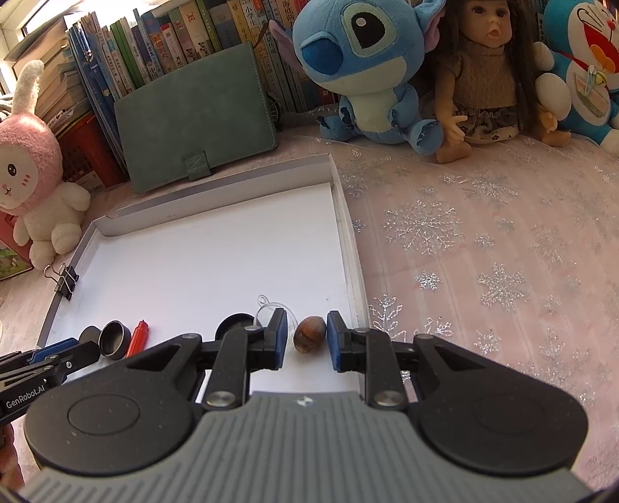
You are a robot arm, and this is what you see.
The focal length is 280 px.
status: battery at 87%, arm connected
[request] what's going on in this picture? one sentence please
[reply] a black gripper is reaching over a shallow white tray with a few small items in it, on a table with a snowflake-patterned cover and a row of books, plush toys and a doll at the back.
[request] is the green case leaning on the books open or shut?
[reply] the green case is shut.
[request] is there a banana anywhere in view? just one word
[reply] no
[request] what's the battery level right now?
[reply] the battery is at 87%.
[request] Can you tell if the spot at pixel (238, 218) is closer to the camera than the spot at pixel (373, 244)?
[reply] no
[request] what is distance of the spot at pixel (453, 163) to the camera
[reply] approx. 26.0 centimeters
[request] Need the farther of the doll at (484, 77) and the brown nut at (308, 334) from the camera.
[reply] the doll
